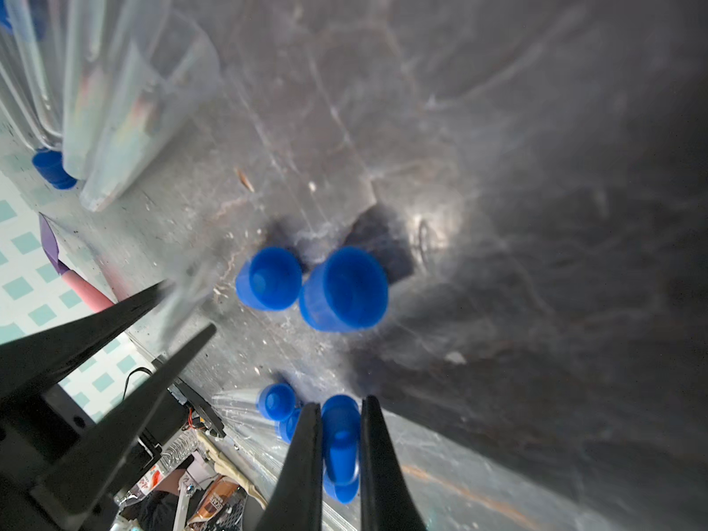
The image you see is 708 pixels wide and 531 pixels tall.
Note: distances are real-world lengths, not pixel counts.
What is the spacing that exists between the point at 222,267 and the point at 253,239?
0.114 feet

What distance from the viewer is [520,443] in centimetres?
7.2

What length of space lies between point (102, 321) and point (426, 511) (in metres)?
0.180

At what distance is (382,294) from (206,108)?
2.33 inches

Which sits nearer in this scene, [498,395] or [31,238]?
[498,395]

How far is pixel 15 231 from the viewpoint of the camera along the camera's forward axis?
0.504 m

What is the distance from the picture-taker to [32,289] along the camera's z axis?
0.528 meters

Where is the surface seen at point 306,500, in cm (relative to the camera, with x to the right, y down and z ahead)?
(-1.1, 4.8, 6.6)

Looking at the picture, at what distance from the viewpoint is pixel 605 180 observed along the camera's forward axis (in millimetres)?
37

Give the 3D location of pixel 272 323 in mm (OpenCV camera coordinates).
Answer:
(-33, 22, 119)

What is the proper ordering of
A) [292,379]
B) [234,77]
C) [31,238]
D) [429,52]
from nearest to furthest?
1. [429,52]
2. [234,77]
3. [292,379]
4. [31,238]

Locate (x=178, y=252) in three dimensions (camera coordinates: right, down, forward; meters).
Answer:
(-0.086, -0.006, 0.141)

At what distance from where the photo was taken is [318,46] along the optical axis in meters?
0.047

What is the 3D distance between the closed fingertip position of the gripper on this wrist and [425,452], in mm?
30

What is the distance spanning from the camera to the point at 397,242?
0.060 m

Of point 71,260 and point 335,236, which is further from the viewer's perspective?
point 71,260

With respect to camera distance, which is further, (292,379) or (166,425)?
(166,425)

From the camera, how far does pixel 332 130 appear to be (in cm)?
5.4

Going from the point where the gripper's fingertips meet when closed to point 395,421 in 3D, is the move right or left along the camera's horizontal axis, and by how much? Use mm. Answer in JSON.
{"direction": "right", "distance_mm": 19}

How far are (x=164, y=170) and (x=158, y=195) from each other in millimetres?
21

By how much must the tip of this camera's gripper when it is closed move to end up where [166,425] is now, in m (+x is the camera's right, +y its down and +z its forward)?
(-0.264, 0.165, 0.319)

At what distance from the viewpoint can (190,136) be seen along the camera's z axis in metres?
0.080

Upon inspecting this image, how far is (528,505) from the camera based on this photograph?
0.272 feet

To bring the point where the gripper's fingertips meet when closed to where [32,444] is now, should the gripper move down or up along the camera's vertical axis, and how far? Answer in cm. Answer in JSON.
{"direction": "down", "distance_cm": 1.8}

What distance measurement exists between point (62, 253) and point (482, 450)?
22.73 inches

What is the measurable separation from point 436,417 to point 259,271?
6.1 centimetres

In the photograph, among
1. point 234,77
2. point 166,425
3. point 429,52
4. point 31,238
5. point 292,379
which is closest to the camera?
point 429,52
